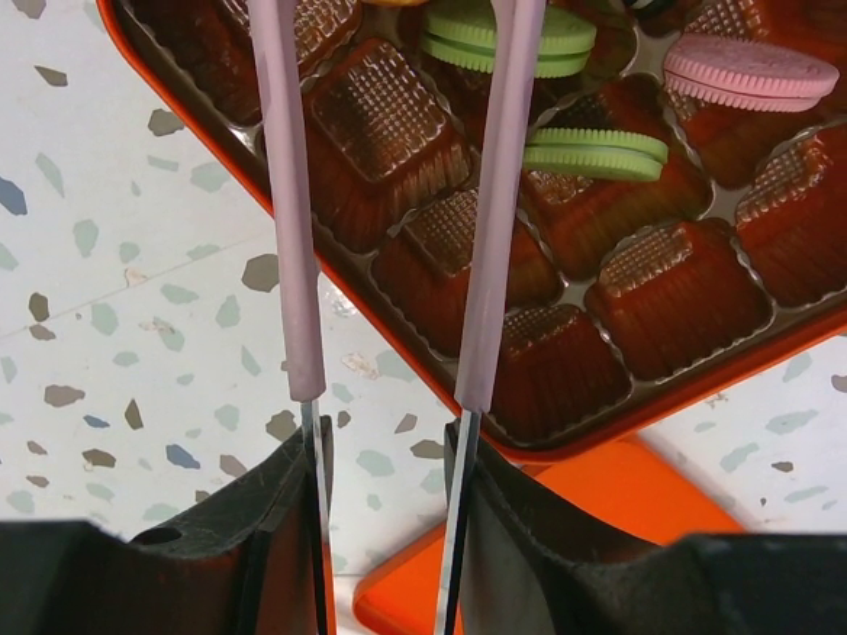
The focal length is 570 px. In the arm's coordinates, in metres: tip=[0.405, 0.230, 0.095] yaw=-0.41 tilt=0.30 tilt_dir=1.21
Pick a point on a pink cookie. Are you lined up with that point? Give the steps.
Pink cookie: pixel (736, 73)
Going straight down, the gripper lands at: (395, 287)
Gap right in the image ≈ 0.081 m
Gap up in the image ≈ 0.080 m
Image right, in the arm's axes = (cos(yaw), sin(yaw)) = (cos(-0.41), sin(-0.41)) = (0.917, -0.399)
Image up, in the arm's axes = (-sin(yaw), cos(yaw)) = (0.399, 0.917)
Move = gap right × image right + gap up × image up = 0.081 × (0.917, -0.399) + 0.080 × (0.399, 0.917) = (0.106, 0.041) m
Goal = tip + move = (0.405, 0.230) + (0.106, 0.041) = (0.511, 0.271) m
Distance to move = √(0.106² + 0.041²) = 0.114 m
Lined up (within 0.02 m)? 0.114 ≥ 0.02, so no
